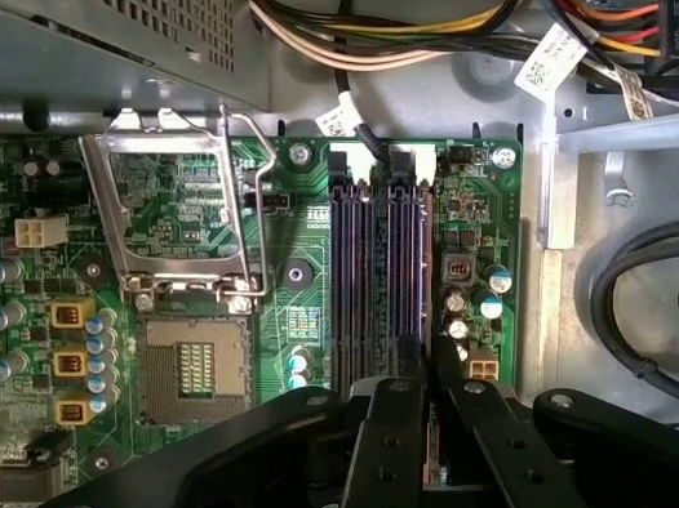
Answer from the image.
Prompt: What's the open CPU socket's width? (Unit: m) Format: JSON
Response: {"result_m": 0.041}

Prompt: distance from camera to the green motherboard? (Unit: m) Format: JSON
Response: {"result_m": 0.187}

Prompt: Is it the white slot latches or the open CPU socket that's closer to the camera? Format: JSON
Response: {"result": "white slot latches"}

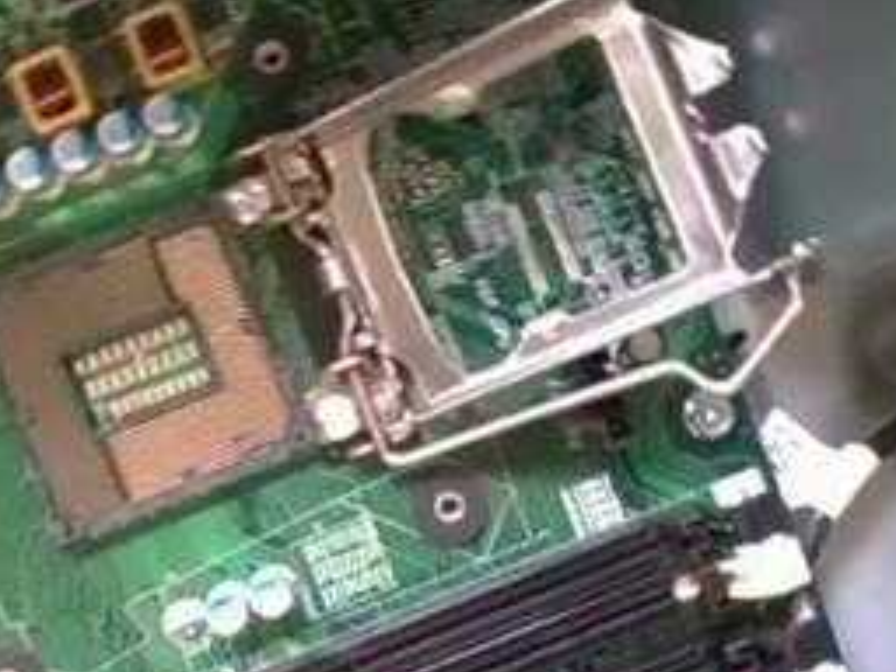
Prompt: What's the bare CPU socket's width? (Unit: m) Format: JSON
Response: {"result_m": 0.039}

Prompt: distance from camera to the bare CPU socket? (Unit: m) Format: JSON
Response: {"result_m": 0.216}

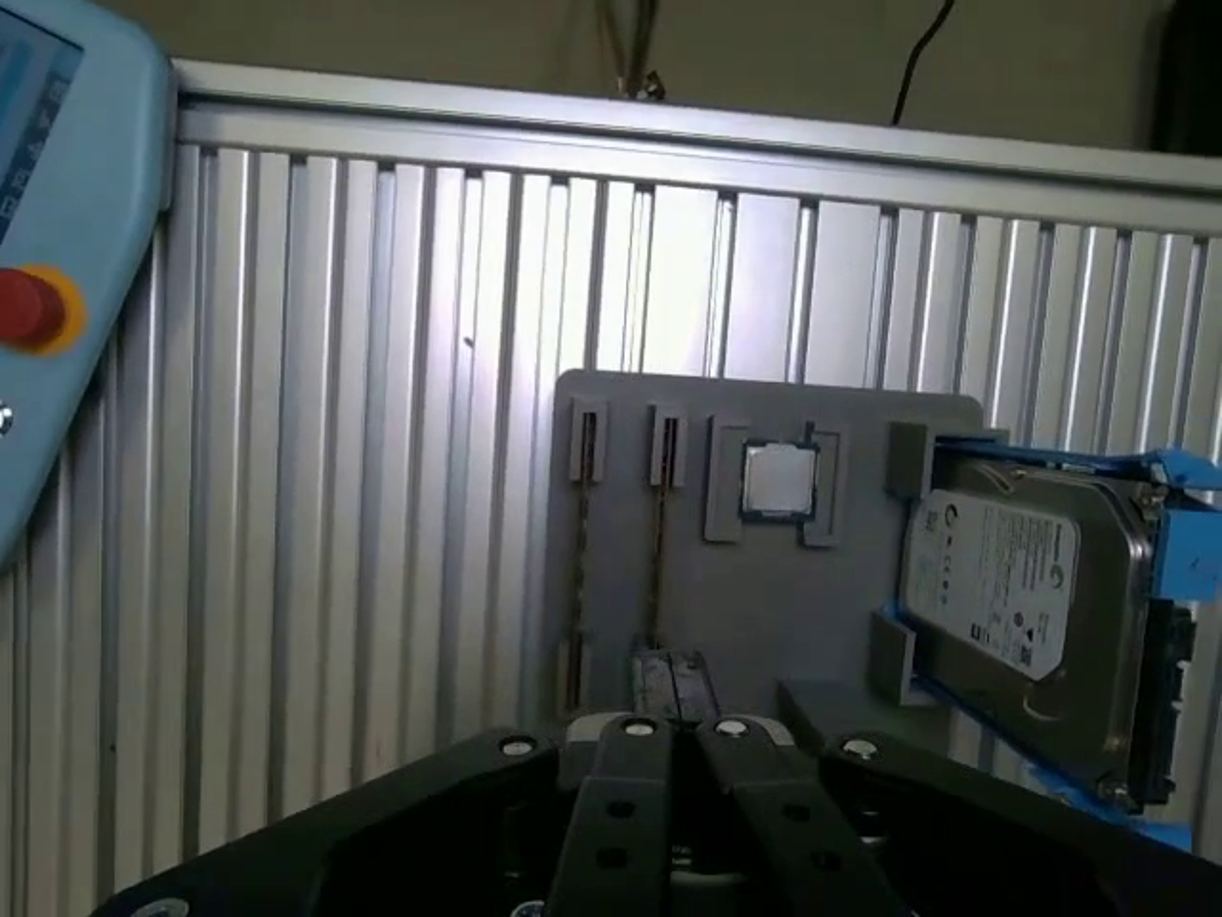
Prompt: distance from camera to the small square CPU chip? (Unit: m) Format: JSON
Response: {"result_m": 0.348}

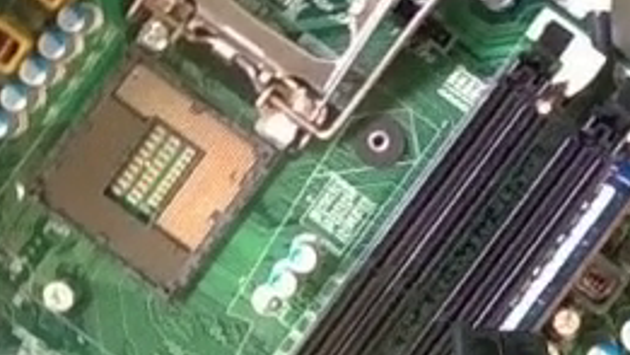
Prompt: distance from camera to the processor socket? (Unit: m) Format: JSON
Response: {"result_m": 0.220}

